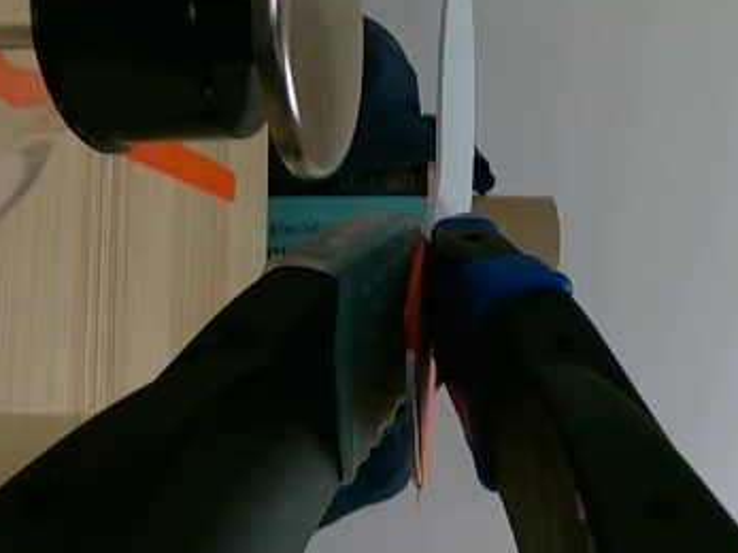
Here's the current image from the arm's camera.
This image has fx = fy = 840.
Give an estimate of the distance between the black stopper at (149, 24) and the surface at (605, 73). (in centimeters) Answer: 103.4 centimeters
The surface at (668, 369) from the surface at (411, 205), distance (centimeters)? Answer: 91.1 centimeters
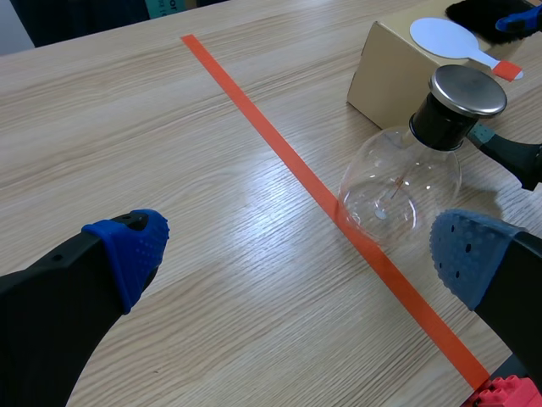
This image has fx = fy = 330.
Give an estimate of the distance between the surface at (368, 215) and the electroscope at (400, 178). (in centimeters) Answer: 7.1 centimeters
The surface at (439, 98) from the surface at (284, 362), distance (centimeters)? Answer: 21.7 centimeters
